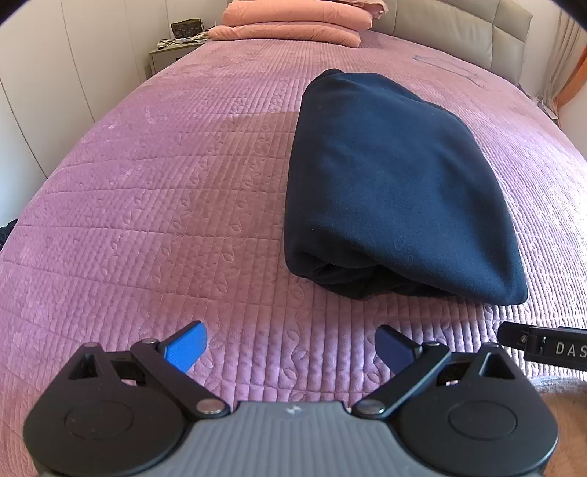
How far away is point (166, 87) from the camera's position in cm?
45.4

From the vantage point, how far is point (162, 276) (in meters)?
0.215

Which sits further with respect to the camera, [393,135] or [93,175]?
[93,175]

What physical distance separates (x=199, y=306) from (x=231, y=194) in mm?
125

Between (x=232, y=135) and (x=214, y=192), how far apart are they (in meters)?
0.116

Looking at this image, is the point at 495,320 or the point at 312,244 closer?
the point at 312,244

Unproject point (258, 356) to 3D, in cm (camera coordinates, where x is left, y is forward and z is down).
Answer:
(2.3, 18.3, 7.2)

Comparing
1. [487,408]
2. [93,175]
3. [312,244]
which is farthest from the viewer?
[93,175]

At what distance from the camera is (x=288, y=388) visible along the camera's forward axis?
17.2cm

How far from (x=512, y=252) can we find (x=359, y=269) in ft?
0.482

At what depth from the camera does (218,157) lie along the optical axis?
307mm

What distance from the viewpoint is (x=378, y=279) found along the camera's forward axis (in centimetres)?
19.4

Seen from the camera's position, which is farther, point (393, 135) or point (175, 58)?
point (175, 58)

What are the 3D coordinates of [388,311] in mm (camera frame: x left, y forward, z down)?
(-78, 207, 45)

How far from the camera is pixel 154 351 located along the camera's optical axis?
0.083 m

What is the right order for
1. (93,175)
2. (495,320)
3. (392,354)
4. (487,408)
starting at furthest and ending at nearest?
(93,175)
(495,320)
(392,354)
(487,408)

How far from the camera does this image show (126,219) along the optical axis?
0.247 m

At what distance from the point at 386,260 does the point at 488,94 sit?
1009 mm

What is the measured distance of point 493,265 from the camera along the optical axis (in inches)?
7.09

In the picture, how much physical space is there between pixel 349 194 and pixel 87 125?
147.4 cm

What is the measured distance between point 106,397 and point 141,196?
0.266m

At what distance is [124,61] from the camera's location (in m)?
1.028

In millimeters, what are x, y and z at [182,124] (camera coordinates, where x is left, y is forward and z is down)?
(165, 354, -199)
